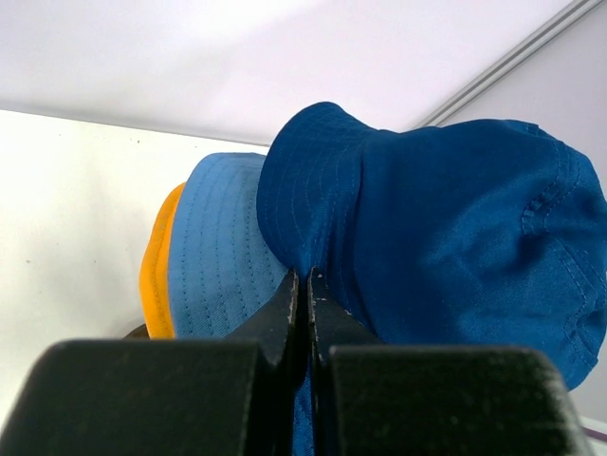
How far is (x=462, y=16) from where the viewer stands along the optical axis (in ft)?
2.131

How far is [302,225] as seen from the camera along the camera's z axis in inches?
6.11

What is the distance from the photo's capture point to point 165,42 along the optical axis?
0.503m

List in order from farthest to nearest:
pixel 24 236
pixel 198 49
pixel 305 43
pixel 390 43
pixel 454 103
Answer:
pixel 454 103 > pixel 390 43 > pixel 305 43 > pixel 198 49 > pixel 24 236

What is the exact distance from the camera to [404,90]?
803 mm

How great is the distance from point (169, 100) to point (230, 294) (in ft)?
1.783

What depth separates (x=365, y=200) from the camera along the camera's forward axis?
171 mm

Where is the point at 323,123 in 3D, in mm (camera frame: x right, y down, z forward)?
(9, -59, 202)

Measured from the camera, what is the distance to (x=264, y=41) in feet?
1.824

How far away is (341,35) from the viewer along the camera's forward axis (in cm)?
59.7

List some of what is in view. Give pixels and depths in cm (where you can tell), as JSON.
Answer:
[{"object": "light blue hat", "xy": [223, 247], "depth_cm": 16.5}, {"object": "yellow hat", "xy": [156, 271]}]

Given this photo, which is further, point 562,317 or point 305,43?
point 305,43

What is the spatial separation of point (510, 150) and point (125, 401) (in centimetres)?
18.1

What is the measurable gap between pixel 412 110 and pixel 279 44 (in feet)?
1.432

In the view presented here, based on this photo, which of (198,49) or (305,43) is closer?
(198,49)

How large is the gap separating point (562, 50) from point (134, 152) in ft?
2.808

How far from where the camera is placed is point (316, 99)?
0.728 metres

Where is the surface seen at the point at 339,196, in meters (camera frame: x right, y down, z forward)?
(0.014, -0.016, 0.166)
